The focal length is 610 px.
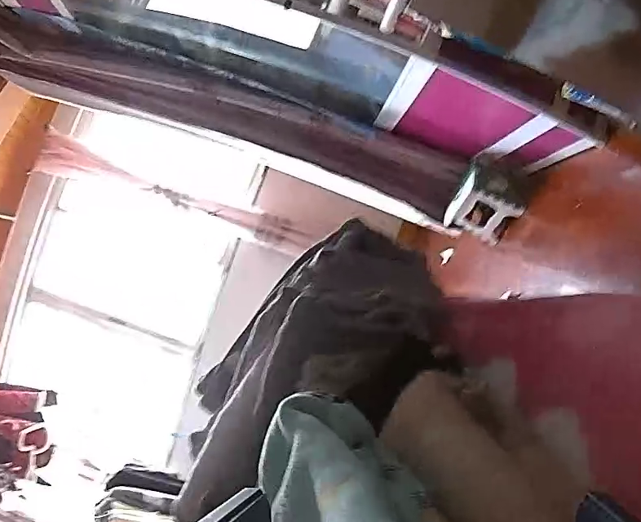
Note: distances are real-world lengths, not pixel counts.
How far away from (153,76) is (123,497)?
2070mm

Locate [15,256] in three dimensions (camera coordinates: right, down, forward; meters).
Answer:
(-1.885, -0.090, 3.404)

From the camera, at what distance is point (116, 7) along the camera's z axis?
6.146 feet

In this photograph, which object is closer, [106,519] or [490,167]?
[490,167]

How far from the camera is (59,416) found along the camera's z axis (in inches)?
131.94

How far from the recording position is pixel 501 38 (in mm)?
850

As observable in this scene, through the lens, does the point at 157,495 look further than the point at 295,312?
Yes

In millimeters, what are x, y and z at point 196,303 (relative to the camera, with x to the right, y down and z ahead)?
(-729, 233, 3522)

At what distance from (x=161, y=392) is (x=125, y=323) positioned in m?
0.46

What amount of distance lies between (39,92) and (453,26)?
6.273 ft

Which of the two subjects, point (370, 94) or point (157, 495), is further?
point (157, 495)

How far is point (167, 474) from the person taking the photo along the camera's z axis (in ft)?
10.12

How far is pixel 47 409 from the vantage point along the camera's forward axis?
10.522 ft

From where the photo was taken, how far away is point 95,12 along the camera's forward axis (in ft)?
6.15

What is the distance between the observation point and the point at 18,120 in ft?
9.93

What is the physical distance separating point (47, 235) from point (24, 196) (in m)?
0.29

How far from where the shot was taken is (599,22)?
67.2 cm
